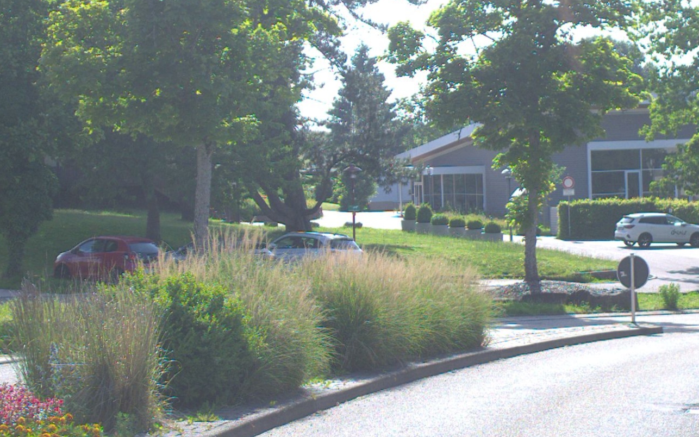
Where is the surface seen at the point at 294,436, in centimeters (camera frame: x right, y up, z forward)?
(-42, -167, 1436)

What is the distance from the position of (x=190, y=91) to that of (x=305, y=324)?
16302mm

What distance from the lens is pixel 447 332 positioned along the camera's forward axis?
21.5m

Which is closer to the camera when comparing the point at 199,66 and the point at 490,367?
the point at 490,367

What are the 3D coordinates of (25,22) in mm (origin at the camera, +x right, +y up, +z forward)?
(-8885, 5339, 51464)

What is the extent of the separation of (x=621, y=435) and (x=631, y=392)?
4362 mm

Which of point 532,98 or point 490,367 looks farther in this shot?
point 532,98

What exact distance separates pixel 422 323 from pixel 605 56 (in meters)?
26.2

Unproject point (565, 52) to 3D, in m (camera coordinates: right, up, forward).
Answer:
(5.06, 3.86, 43.53)

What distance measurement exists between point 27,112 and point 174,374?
38.6 m

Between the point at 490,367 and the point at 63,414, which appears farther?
the point at 490,367

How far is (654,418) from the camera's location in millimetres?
16032

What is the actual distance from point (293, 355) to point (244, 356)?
97 cm

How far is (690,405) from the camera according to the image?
17187 mm

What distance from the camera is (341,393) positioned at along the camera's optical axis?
17.1 metres

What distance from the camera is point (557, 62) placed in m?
43.2

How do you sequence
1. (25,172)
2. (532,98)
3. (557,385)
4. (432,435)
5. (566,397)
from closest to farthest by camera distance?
(432,435), (566,397), (557,385), (532,98), (25,172)

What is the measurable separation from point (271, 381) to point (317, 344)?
3.28 feet

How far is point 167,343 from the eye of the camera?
13.2m

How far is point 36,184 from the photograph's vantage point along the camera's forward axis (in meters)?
51.5

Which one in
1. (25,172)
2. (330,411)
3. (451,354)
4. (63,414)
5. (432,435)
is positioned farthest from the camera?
(25,172)

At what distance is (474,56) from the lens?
44475mm

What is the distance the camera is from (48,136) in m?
50.6
